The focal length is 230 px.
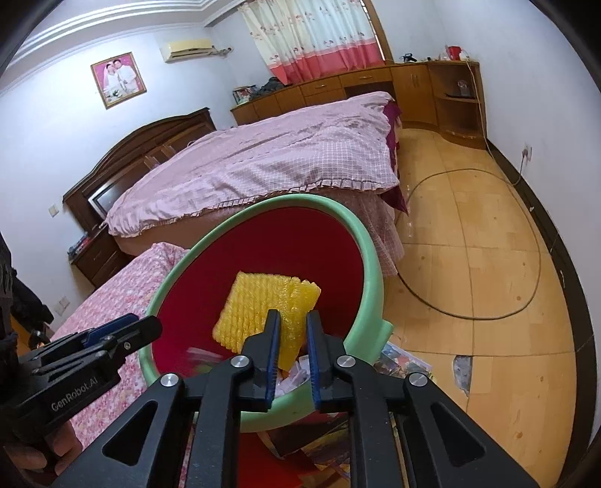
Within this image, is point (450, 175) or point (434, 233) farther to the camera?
point (450, 175)

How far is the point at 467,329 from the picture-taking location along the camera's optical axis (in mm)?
567

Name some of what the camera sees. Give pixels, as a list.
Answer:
- yellow foam net (263, 308)
- cable (488, 318)

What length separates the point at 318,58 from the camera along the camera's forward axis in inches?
85.10

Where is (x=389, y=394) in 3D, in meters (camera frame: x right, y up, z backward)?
(0.032, -0.046, -0.063)

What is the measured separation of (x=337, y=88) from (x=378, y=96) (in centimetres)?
121.4

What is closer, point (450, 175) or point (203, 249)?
point (203, 249)

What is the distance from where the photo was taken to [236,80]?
2778mm

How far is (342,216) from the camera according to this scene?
0.662 feet

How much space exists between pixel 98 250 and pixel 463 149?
3.071 m

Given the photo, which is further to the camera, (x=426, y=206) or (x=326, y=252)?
(x=426, y=206)

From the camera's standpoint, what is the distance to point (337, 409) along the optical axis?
65 millimetres

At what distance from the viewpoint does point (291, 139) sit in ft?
2.859

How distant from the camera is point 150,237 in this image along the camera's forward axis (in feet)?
3.537

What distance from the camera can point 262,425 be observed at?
116mm

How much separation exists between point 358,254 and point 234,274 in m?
0.175

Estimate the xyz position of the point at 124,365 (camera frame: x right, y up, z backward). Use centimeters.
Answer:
(-18.9, -12.0, -18.5)

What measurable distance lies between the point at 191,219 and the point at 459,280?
1036 millimetres
